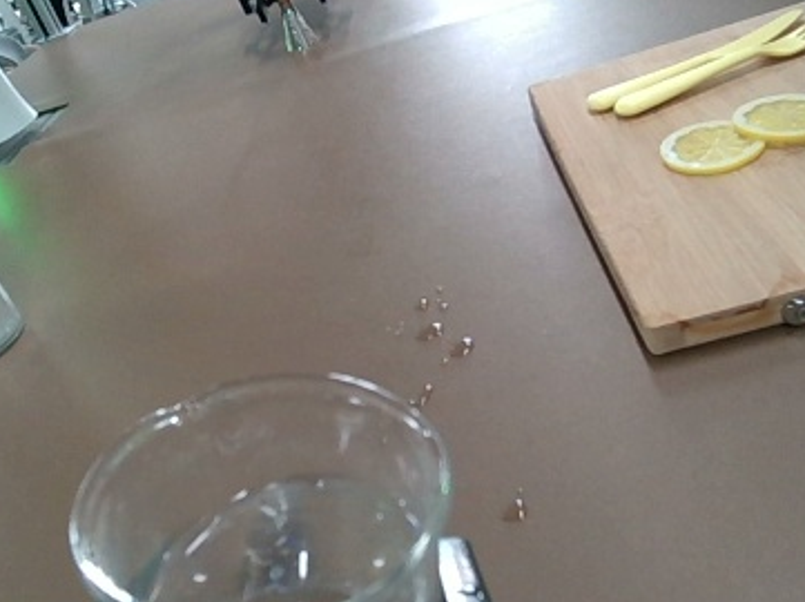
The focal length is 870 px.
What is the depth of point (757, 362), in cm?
37.7
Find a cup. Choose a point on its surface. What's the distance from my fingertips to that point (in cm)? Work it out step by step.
Where the fingertips would meet: pixel (316, 583), depth ≈ 16.4 cm
Cup: pixel (257, 533), depth ≈ 15.9 cm
Forward = object depth - fingertip depth = 15.9 - 16.4 = -0.5 cm
Right of the fingertips ≈ -1.1 cm
Down from the fingertips ≈ -1.1 cm
Distance = sqrt(forward^2 + right^2 + down^2) = sqrt((-0.5)^2 + (-1.1)^2 + (-1.1)^2) = 1.6 cm
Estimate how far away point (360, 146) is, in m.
0.732
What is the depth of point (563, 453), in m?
0.370
